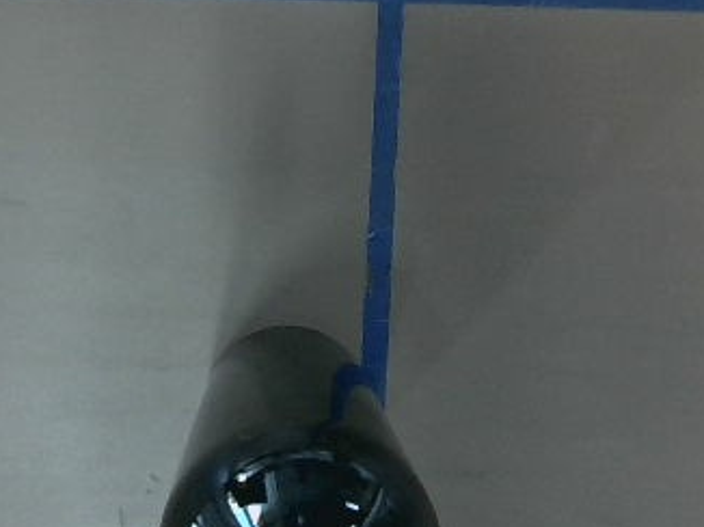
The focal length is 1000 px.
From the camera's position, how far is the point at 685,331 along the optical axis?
0.407m

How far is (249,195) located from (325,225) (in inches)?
1.25

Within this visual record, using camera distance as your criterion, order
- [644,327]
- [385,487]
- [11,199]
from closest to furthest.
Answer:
[385,487]
[11,199]
[644,327]

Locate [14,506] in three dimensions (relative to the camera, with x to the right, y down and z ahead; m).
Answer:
(-0.135, 0.097, 0.391)

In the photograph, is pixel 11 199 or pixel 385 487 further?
pixel 11 199

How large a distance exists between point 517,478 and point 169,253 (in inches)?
6.51

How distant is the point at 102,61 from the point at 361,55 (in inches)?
3.90

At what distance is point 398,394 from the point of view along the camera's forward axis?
40.0 cm

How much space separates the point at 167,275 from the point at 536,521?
17.8cm

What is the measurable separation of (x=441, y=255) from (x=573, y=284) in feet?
0.175

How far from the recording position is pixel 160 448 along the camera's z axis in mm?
394

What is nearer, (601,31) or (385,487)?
(385,487)

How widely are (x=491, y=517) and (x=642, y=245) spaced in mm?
124

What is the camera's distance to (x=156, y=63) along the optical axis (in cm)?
37.6

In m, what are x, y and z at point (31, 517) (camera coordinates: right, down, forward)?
(-0.128, 0.101, 0.393)

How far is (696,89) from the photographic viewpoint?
39.6 cm

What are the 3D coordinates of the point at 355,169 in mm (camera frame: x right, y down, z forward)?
(1, -36, 388)

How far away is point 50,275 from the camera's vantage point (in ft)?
1.253

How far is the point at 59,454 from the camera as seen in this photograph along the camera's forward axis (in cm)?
39.1

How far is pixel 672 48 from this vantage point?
393 mm

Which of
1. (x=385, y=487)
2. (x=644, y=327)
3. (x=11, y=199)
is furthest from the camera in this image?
(x=644, y=327)

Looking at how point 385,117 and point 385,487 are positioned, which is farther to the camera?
point 385,117

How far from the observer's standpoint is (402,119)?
1.269 ft
